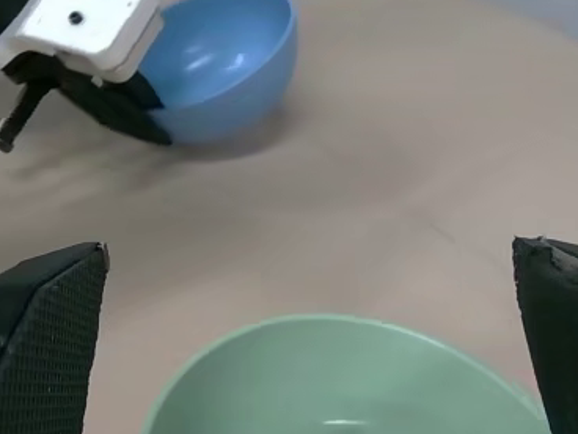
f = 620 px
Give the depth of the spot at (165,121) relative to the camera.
0.350 m
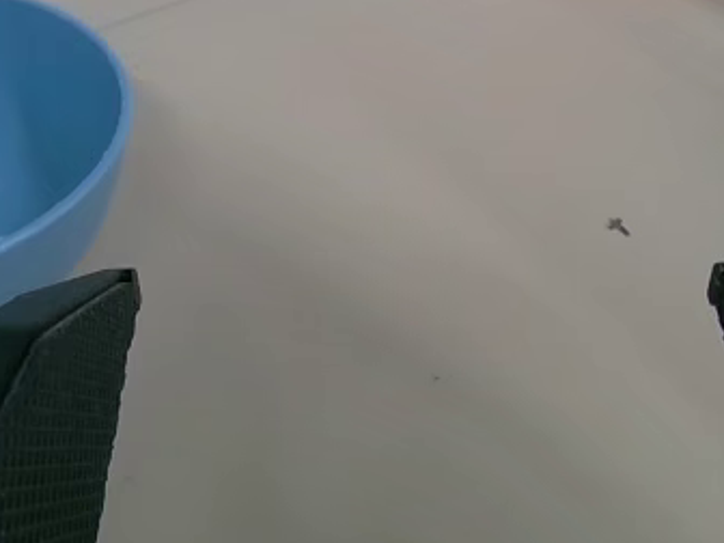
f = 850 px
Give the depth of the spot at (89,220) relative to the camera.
0.190 m
